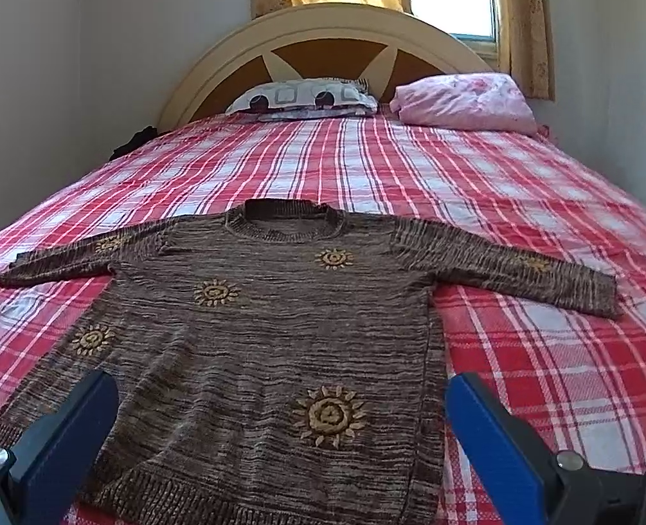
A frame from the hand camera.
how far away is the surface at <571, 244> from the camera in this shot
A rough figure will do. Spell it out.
Twenty inches

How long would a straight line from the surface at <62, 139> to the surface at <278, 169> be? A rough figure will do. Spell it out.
Sixty inches

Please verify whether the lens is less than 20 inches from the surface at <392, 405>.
Yep

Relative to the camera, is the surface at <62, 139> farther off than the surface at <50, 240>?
Yep

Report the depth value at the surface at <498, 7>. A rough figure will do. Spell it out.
Fifty-nine inches

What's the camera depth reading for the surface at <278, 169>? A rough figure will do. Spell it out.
Thirty-six inches

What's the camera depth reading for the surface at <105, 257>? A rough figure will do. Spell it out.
Twenty-one inches

